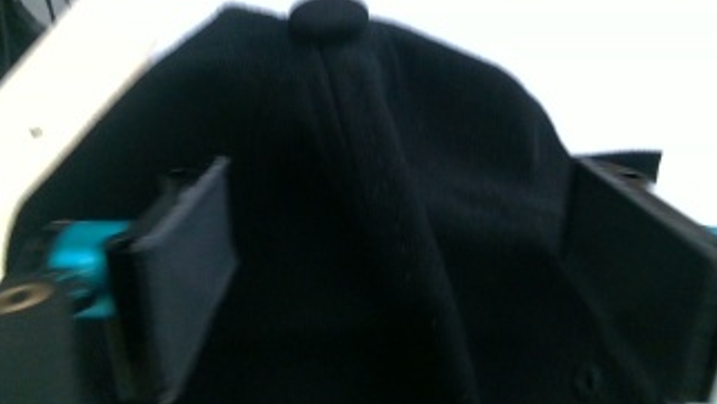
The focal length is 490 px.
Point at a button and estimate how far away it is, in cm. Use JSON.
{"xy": [329, 18], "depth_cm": 9.6}
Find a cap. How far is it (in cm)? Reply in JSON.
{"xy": [338, 112], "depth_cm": 9.1}
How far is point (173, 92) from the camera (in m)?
0.097
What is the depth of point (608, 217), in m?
0.082
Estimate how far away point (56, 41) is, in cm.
34.2
